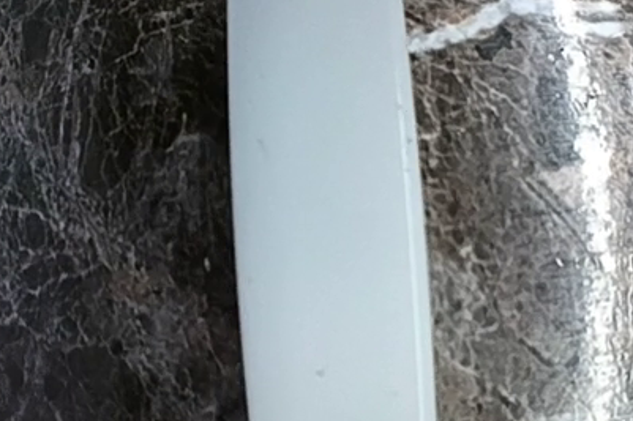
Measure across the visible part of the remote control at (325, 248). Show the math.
Real span: about 2.8 cm
Endpoints: (236, 255), (425, 242)
Span in the image = sqrt((425 - 236)^2 + (255 - 242)^2) = 189 px
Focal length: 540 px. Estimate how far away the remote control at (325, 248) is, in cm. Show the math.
Distance from the camera = focal length * real span / span in the image = 540 * 2.8 / 189 = 8.0 cm
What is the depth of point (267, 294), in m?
0.078
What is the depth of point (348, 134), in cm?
7.9
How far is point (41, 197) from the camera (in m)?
0.110
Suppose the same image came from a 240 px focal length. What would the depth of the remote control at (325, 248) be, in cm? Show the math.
Distance from the camera = focal length * real span / span in the image = 240 * 2.8 / 189 = 3.6 cm
